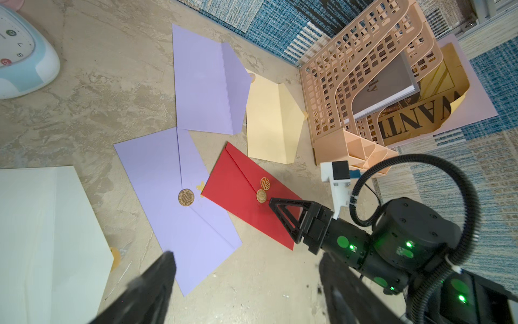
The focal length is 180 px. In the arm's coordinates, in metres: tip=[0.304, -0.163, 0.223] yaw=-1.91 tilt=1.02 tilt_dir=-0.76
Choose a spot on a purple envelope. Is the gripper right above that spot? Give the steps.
Purple envelope: pixel (173, 196)
Where the gripper would land: (168, 250)
Error right in the picture ≈ -0.005 m (measured parallel to the ground, though from here the point appears right of the landing spot)
Error up in the picture ≈ 0.068 m
Picture right, in the arm's axes = (cos(yaw), sin(yaw)) = (cos(-1.91), sin(-1.91)) = (-0.333, -0.943)
Picture up, in the arm's axes = (-sin(yaw), cos(yaw)) = (0.943, -0.333)
Move = error right * picture right + error up * picture up = -0.005 * (-0.333, -0.943) + 0.068 * (0.943, -0.333) = (0.066, -0.018) m
Goal = tip + move = (0.304, -0.163) + (0.066, -0.018) = (0.370, -0.181) m
Distance to move = sqrt(0.066^2 + (-0.018)^2) = 0.068 m
Lined up (within 0.02 m)? 0.068 >= 0.02, so no
